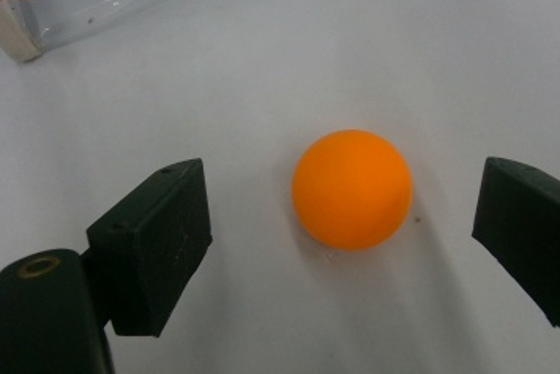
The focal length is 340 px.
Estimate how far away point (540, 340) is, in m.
0.125
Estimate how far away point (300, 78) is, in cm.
14.8
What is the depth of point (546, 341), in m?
0.125
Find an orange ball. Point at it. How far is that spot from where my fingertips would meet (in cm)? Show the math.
Where the fingertips would meet: at (345, 204), depth ≈ 11.2 cm
Orange ball: at (352, 177), depth ≈ 10.2 cm
Ahead = object depth - fingertip depth = 10.2 - 11.2 = -1.0 cm
Right of the fingertips ≈ 0.1 cm
Down from the fingertips ≈ -0.9 cm
Straight-line distance = sqrt(ahead^2 + right^2 + down^2) = sqrt((-1.0)^2 + 0.1^2 + (-0.9)^2) = 1.3 cm
